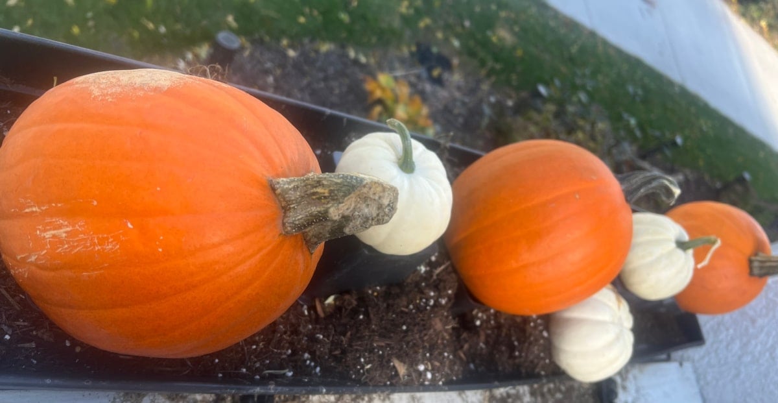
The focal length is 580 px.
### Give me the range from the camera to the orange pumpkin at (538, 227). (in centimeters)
about 52.3 centimeters

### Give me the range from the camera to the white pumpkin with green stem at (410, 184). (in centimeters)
about 43.4 centimeters

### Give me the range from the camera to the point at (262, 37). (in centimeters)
about 74.7 centimeters

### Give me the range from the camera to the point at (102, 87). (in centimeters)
about 34.5 centimeters

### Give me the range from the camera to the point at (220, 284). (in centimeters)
about 34.7 centimeters

